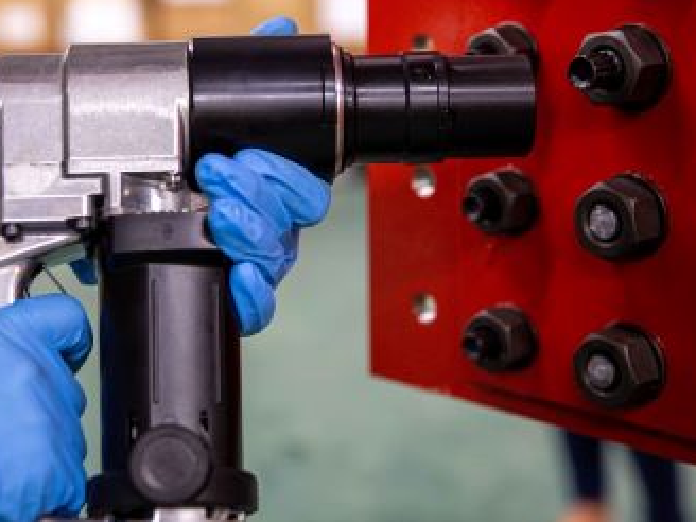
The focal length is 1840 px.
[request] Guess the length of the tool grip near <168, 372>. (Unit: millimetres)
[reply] 174mm.
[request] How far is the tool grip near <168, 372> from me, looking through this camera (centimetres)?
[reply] 109.4cm.
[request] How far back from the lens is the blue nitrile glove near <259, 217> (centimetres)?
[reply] 112.8cm.
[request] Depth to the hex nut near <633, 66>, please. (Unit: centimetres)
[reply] 112.7cm.
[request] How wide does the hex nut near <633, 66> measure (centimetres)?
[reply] 5.1cm.
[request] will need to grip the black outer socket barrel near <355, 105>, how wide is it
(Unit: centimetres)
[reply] 7.4cm.
